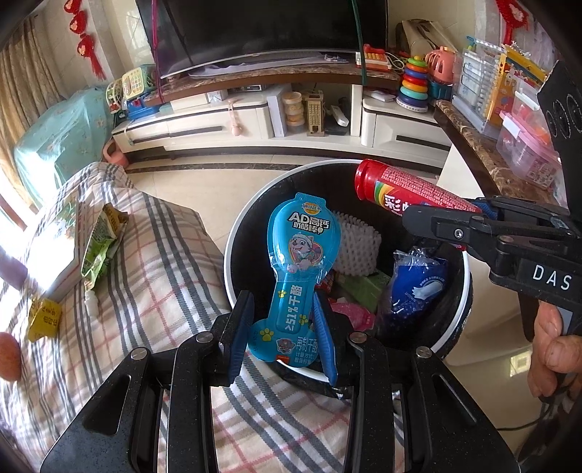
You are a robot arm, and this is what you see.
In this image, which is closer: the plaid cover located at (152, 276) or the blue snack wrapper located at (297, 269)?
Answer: blue snack wrapper
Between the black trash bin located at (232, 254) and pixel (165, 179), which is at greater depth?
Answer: pixel (165, 179)
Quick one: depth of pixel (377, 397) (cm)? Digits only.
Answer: 4.8
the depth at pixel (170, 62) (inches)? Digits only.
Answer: 34.0
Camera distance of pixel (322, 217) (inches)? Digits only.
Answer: 5.2
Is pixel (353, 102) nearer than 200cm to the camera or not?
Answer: Yes
